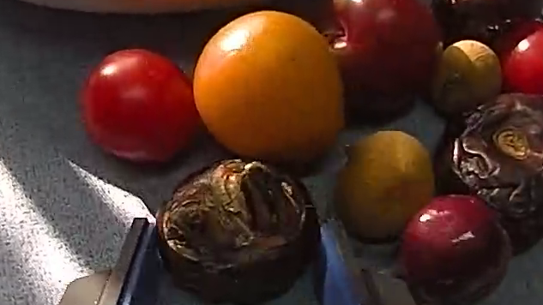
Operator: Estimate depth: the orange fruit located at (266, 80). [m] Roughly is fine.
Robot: 0.12
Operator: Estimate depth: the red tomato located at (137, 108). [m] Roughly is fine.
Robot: 0.13
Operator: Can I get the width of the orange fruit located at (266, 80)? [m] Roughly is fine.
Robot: 0.03
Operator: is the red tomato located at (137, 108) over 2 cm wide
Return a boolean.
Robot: true
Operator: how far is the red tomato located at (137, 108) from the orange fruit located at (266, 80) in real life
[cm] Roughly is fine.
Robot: 3
